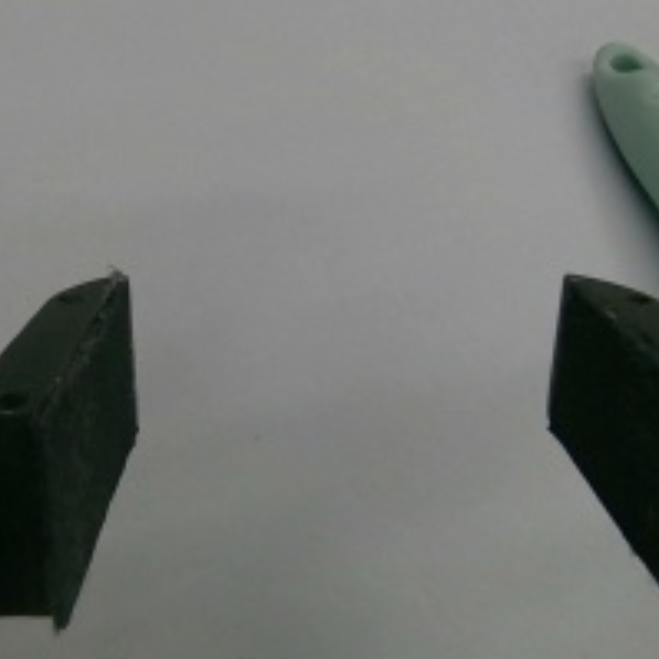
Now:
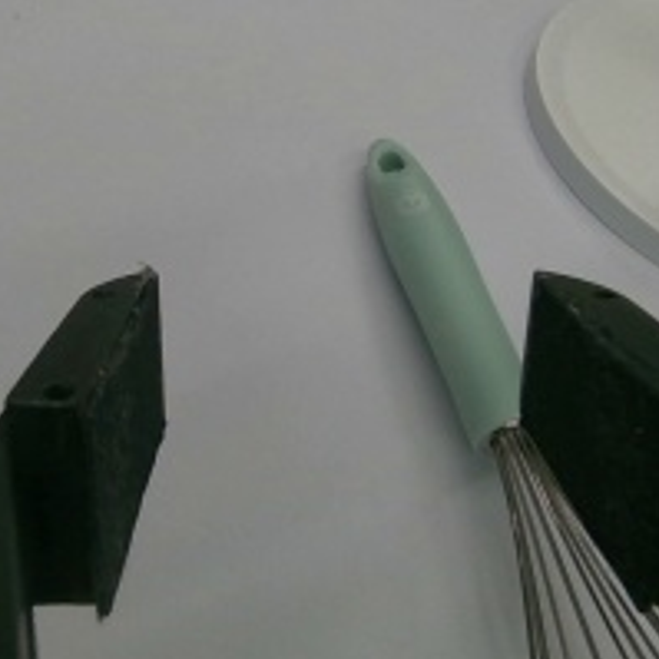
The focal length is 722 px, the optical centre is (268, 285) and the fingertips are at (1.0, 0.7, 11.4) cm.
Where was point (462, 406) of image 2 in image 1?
out of view
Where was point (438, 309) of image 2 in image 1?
out of view
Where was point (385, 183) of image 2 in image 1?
[623, 80]
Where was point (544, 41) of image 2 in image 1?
out of view
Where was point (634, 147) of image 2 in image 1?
out of view
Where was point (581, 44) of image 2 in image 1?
out of view
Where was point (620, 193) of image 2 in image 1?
out of view
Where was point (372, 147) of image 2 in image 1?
[600, 51]
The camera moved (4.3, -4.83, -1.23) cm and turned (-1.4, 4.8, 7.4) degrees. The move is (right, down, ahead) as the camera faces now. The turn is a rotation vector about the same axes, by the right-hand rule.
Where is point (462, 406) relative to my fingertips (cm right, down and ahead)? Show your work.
In image 1: out of view, so can't triangulate
Depth ≈ 19.3 cm
Right of the camera = (x - centre x) · depth / focal length = (462 - 268) · 19.3 / 722 = 5.2 cm
Down from the camera = (y - centre y) · depth / focal length = (406 - 285) · 19.3 / 722 = 3.2 cm
From the fingertips = (right, down, depth) - fingertips = (5.2, 3.2, 19.3) - (1.0, 0.7, 11.4) = (4.2, 2.5, 7.9) cm
Is that point where the fingertips would close? no
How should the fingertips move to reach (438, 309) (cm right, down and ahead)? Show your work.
In image 1: out of view, so can't triangulate
Depth ≈ 20.9 cm
Right of the camera = (x - centre x) · depth / focal length = (438 - 268) · 20.9 / 722 = 4.9 cm
Down from the camera = (y - centre y) · depth / focal length = (309 - 285) · 20.9 / 722 = 0.7 cm
From the fingertips = (right, down, depth) - fingertips = (4.9, 0.7, 20.9) - (1.0, 0.7, 11.4) = (3.9, 0.0, 9.5) cm
Is that point where the fingertips would close? no
